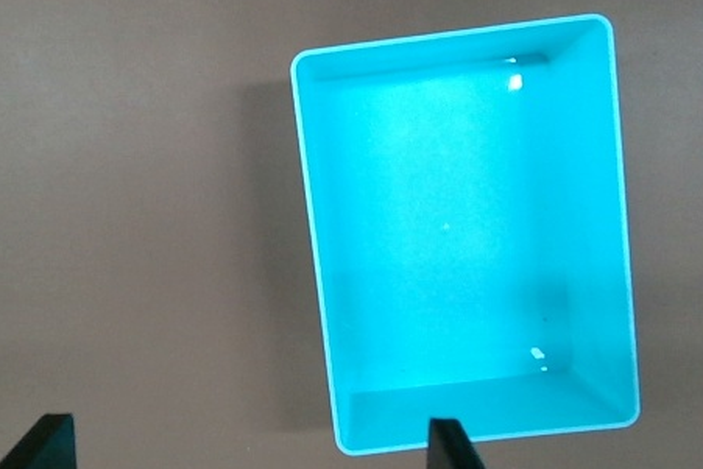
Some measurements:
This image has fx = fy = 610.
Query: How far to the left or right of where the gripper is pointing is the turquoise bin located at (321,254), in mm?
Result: 34 millimetres to the right
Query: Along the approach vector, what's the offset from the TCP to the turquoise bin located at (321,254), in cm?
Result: approximately 32.4 centimetres
